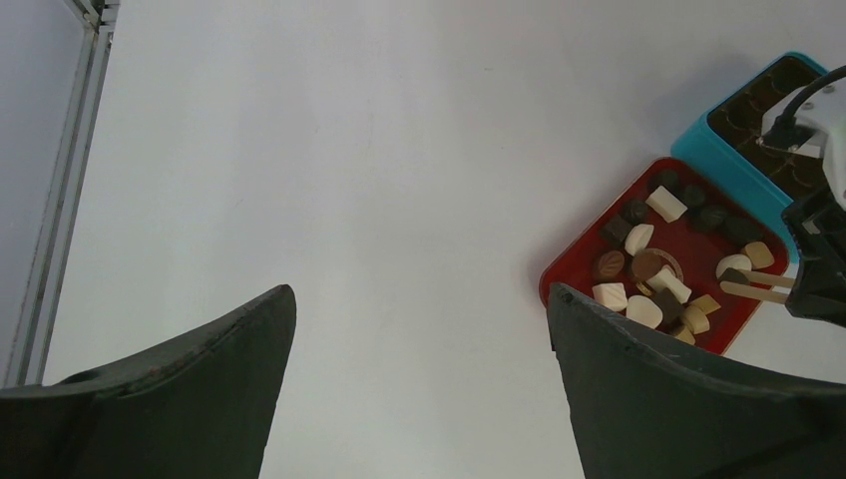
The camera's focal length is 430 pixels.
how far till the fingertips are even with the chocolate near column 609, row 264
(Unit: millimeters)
That'd be 167 mm.
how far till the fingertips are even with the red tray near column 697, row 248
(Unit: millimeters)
That'd be 197 mm.
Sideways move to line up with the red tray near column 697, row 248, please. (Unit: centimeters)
Roughly 28.9 cm right.
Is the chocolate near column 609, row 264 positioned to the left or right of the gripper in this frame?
Right, that's it.
